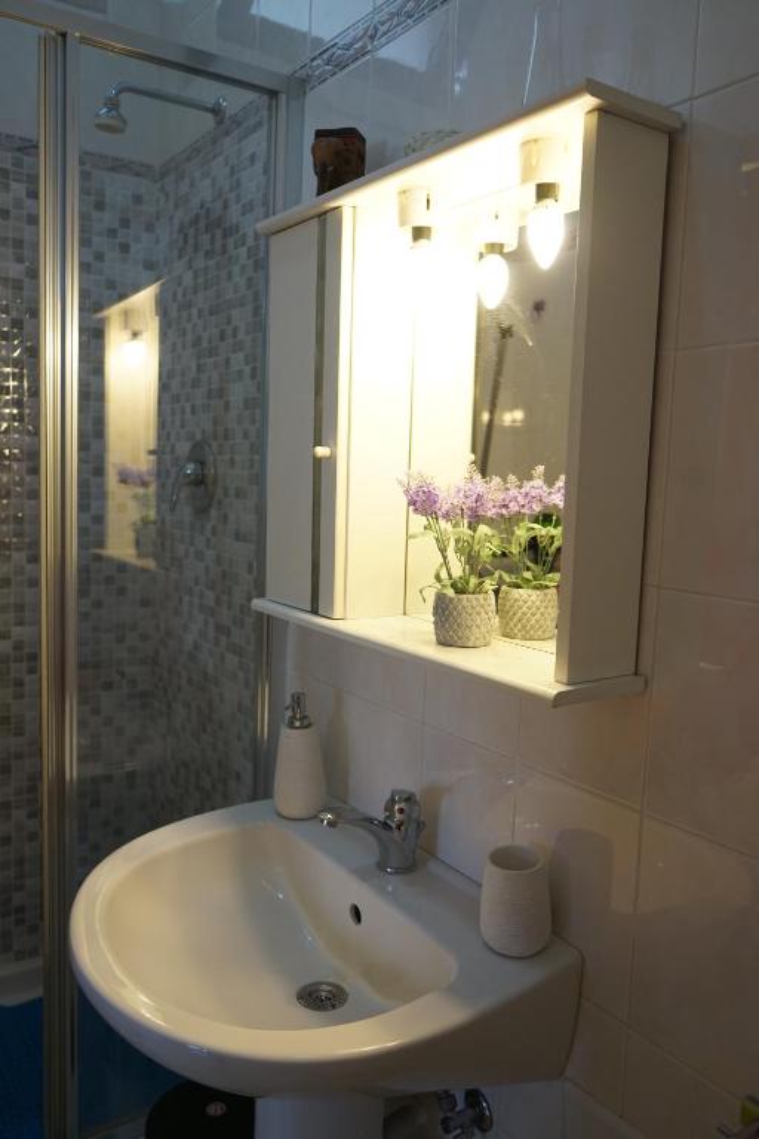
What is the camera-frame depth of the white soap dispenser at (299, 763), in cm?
160.4
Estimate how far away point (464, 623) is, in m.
1.23
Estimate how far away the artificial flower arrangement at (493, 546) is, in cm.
126.4
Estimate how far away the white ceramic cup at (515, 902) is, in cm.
114.8
